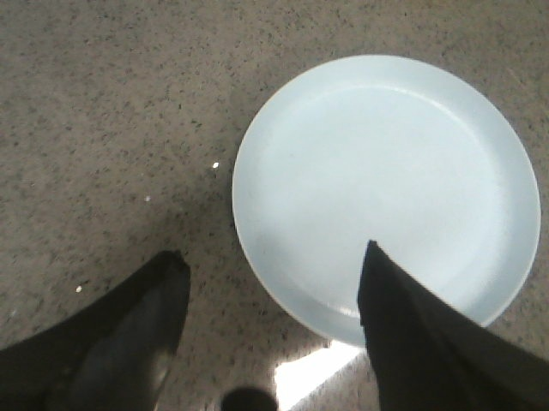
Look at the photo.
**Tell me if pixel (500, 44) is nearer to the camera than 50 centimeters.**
yes

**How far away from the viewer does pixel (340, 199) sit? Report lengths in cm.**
around 26.4 centimeters

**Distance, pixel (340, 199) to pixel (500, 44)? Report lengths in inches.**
around 6.6 inches

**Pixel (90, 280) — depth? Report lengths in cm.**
around 24.5 centimeters

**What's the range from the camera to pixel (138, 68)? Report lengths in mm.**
around 279 millimeters

